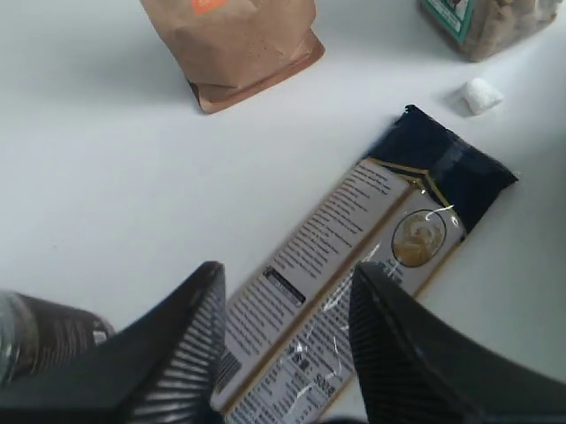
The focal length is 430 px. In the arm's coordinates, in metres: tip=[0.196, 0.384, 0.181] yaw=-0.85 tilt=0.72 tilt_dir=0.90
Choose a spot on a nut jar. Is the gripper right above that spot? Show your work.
Nut jar: at (485, 18)
Spot straight below the gripper: (320, 337)
Offset right in the image: about 0.130 m
Offset up in the image: about 0.234 m
Image right, in the arm's axes = (cos(yaw), sin(yaw)) = (cos(-0.85), sin(-0.85)) = (0.660, -0.751)
Image up, in the arm's axes = (-sin(yaw), cos(yaw)) = (0.751, 0.660)
Move = offset right * image right + offset up * image up = 0.130 * (0.660, -0.751) + 0.234 * (0.751, 0.660) = (0.262, 0.057) m
Goal = tip + move = (0.196, 0.384) + (0.262, 0.057) = (0.458, 0.441) m
Distance to move = sqrt(0.262^2 + 0.057^2) = 0.268 m
Lined up (within 0.02 m)? 0.268 >= 0.02, so no
